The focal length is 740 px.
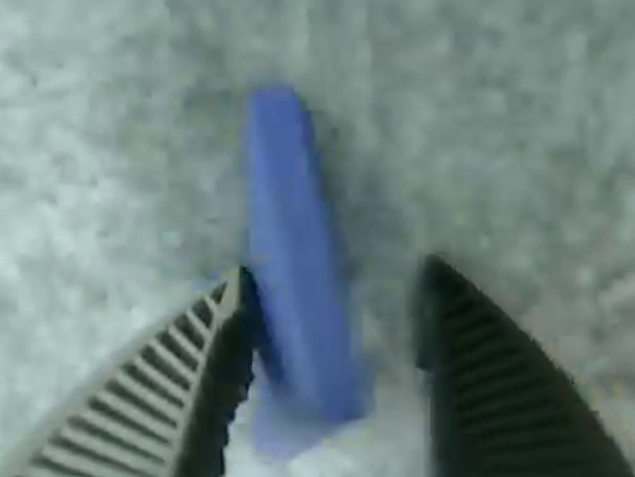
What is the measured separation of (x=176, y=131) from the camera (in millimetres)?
133

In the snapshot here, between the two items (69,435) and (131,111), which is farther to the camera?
(131,111)

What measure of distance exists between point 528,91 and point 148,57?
6.7cm

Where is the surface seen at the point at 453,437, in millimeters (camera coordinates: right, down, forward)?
(17, 24, 91)

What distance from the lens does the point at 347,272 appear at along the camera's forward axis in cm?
14.5

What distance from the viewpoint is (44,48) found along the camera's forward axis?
12.7cm

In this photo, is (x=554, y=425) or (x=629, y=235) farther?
(x=629, y=235)

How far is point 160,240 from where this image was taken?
0.461ft

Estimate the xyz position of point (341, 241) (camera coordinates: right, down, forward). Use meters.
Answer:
(0.005, 0.001, 0.141)

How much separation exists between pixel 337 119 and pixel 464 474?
68mm

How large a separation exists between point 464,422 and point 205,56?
7.5cm

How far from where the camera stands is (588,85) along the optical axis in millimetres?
130

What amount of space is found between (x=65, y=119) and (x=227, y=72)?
0.031m

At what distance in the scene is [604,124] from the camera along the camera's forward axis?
132 millimetres

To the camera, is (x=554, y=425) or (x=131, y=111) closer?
(x=554, y=425)

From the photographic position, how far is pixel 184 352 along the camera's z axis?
0.108m

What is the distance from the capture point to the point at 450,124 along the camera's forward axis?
5.17 inches

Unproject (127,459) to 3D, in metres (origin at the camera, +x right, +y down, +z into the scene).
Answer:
(-0.023, 0.026, 0.090)

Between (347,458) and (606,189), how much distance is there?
0.075 m

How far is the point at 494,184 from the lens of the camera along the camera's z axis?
0.134 metres

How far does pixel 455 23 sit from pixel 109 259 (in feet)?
0.255
